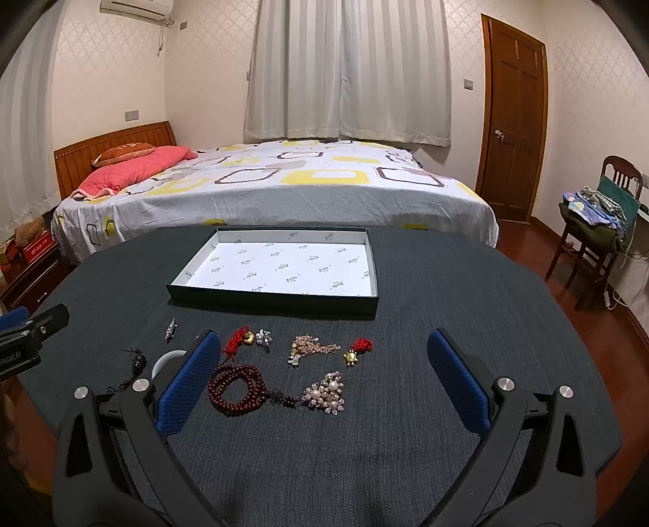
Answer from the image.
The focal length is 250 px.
- farthest of pixel column 479, row 287 and the wooden door located at column 513, row 121: the wooden door located at column 513, row 121
- the pearl brooch located at column 326, row 393 depth (from camera): 236 mm
- the bed located at column 284, row 191 z-depth: 661 mm
- the empty white-lined tray located at column 202, row 259 camera range: 463 mm
